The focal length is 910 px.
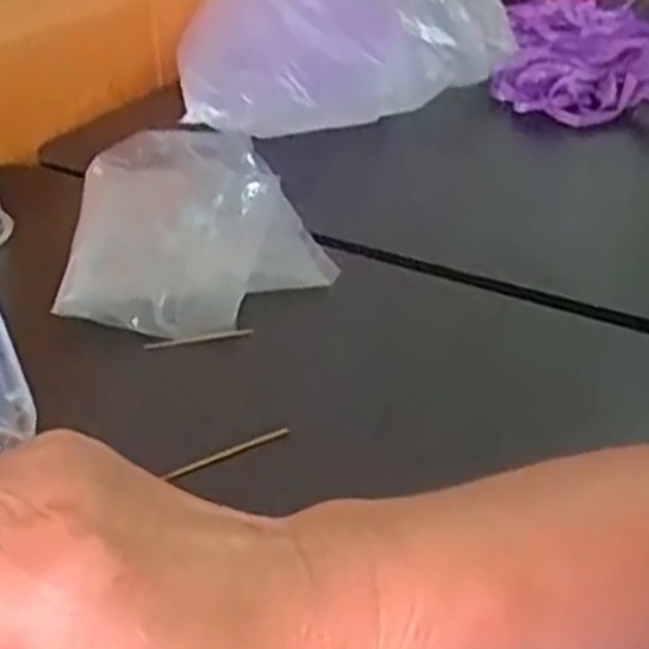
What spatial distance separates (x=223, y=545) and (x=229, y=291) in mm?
301

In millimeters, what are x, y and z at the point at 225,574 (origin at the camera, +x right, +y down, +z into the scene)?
(-22, 57, 206)

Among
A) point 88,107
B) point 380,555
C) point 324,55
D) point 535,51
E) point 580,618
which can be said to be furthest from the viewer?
point 535,51

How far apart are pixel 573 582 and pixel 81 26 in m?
0.641

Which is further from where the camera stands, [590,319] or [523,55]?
[523,55]

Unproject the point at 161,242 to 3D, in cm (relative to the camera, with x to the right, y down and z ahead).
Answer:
(-9.4, -4.8, 53.1)

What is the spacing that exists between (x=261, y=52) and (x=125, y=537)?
537mm

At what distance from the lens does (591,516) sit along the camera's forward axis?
0.916ft

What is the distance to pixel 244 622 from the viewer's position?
20.2 centimetres

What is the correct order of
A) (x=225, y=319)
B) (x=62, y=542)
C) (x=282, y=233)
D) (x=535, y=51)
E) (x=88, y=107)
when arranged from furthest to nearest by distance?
1. (x=535, y=51)
2. (x=88, y=107)
3. (x=282, y=233)
4. (x=225, y=319)
5. (x=62, y=542)

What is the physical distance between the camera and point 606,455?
31.0 centimetres

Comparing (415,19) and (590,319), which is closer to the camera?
(590,319)

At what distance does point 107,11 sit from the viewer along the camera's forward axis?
0.785 metres

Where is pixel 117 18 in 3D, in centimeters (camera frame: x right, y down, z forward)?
(-16.9, -25.0, 75.5)

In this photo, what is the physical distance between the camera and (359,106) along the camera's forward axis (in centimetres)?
69.5

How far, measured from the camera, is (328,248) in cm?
54.3

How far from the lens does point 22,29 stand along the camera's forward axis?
735 millimetres

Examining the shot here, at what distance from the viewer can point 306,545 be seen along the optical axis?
0.746ft

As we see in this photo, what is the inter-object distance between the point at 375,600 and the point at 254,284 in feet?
1.006

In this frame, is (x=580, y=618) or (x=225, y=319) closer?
(x=580, y=618)

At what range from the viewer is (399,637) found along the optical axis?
226 mm

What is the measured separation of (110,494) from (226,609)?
0.118 feet

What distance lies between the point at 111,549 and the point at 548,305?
1.226ft
